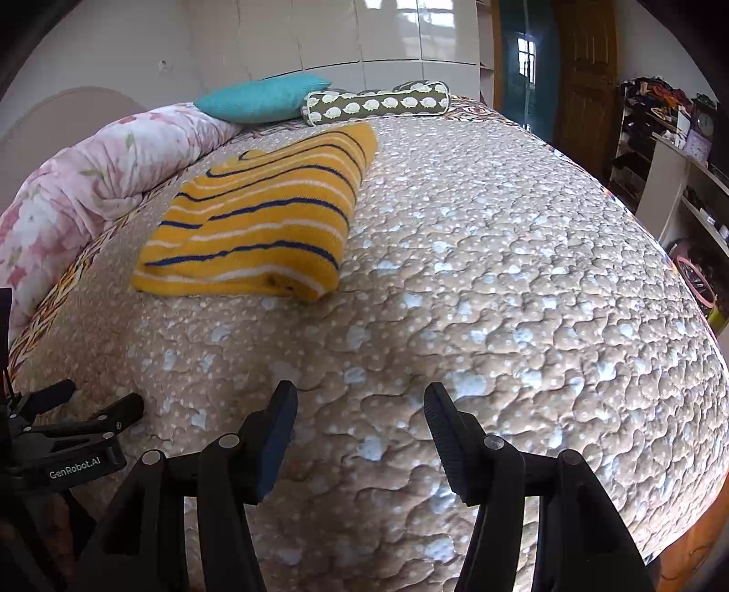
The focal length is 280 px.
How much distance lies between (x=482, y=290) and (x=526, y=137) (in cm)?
54.8

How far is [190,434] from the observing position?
123 mm

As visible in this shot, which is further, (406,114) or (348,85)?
(348,85)

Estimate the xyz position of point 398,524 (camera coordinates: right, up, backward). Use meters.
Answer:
(0.016, -0.090, -0.093)

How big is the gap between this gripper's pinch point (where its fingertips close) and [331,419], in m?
0.021

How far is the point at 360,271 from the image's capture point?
0.193m

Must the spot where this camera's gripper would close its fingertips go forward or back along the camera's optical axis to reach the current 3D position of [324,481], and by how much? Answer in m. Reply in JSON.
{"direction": "back", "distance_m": 0.021}

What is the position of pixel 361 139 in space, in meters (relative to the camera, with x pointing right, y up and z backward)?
(0.002, 0.198, -0.274)

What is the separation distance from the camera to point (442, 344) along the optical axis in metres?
0.148

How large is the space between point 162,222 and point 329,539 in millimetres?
273

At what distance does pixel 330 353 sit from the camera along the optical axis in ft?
0.496

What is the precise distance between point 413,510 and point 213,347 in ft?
0.487

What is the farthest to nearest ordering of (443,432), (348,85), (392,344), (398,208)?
(348,85) > (398,208) > (392,344) > (443,432)

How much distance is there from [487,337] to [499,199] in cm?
18.6

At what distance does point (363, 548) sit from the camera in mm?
88

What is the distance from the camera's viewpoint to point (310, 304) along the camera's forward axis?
17.7 centimetres

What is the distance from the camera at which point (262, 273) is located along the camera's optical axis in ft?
0.547

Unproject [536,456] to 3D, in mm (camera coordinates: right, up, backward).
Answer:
(54, -44, -65)

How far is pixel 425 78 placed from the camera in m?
1.442

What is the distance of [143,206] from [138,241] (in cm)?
25.4

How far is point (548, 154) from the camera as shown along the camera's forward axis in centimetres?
37.2

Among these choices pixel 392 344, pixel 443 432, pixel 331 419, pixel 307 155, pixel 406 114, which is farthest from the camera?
pixel 406 114

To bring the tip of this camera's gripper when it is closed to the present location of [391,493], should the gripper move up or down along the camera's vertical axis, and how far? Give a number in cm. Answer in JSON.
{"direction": "down", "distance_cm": 4.2}

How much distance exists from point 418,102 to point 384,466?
0.806m

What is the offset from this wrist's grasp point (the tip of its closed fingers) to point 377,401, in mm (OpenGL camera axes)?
(7, -6, -2)

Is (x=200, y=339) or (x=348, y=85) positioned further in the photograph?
(x=348, y=85)

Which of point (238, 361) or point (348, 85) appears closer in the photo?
point (238, 361)
